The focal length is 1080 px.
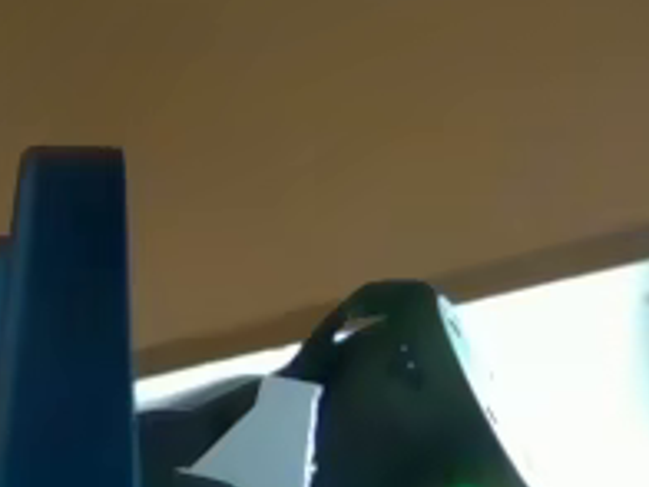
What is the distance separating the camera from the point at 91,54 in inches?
33.92

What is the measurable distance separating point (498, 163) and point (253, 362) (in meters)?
0.31

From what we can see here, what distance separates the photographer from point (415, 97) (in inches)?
35.96

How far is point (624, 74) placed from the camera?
0.92m

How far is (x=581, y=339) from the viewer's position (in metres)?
3.06

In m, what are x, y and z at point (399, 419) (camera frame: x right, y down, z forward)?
(0.016, 0.041, 0.260)

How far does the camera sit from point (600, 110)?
36.90 inches

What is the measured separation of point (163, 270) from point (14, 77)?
0.727 feet

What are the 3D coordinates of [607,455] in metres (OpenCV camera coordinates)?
(0.764, 0.596, 3.221)

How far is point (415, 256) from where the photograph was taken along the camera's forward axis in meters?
0.99

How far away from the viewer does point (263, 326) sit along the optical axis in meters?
1.01

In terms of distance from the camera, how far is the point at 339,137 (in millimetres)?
925

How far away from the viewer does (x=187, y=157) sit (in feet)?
3.01

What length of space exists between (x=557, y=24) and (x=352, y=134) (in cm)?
17.3

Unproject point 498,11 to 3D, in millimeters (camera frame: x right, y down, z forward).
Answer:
(126, -176, 883)

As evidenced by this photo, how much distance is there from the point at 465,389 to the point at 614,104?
28.27 inches
